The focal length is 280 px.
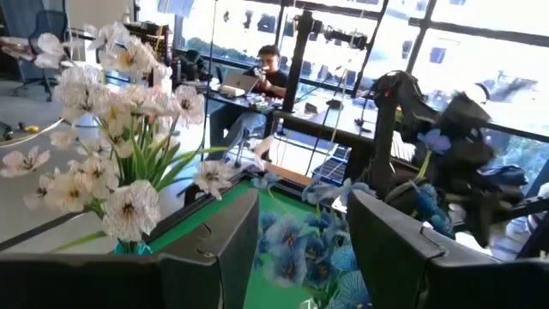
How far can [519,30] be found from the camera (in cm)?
256.2

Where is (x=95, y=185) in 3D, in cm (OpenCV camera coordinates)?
(-14.1, 2.2, 21.4)

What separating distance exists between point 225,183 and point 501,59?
3470mm

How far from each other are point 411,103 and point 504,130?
3.014 m

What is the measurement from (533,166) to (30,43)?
18.378 ft

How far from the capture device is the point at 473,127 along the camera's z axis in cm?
40.6

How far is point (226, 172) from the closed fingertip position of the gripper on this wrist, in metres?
0.105

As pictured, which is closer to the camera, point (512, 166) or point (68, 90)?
point (68, 90)

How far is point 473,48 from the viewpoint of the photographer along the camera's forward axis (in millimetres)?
2745

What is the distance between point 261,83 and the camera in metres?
2.570

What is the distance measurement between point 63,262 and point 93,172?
0.218 metres

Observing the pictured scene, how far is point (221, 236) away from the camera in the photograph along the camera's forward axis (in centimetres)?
6.9

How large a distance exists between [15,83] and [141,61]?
4.893m

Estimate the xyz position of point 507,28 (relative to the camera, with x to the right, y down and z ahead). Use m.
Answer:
(2.168, -1.211, 2.590)

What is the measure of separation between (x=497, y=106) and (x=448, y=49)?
2.507ft

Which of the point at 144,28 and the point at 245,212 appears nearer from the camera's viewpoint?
the point at 245,212

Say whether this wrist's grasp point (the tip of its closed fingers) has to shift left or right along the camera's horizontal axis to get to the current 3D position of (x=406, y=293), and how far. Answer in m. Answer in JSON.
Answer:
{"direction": "right", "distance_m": 0.021}

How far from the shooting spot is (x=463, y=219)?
0.395 meters

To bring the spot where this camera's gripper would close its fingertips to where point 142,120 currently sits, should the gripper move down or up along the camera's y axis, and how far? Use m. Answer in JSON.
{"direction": "up", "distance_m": 0.048}

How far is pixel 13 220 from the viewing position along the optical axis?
1656 millimetres

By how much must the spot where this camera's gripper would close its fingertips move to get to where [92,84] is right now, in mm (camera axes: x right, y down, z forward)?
(-144, -72, 89)

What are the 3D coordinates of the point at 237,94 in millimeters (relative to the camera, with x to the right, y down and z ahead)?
(-329, -514, 2289)

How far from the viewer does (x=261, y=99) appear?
7.708ft

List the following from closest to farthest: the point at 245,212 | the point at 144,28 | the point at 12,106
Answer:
the point at 245,212, the point at 144,28, the point at 12,106

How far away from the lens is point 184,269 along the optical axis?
4.5cm

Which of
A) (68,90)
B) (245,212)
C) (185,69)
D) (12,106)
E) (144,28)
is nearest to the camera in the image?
(245,212)
